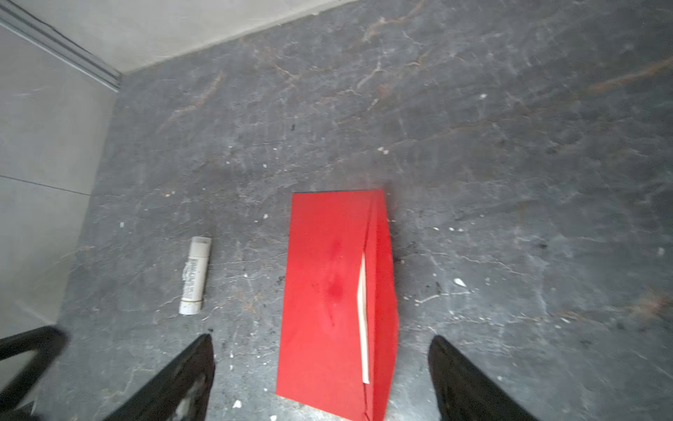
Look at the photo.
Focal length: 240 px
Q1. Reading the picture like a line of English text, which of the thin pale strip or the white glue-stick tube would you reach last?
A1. the thin pale strip

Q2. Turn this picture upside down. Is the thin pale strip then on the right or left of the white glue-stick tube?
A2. left

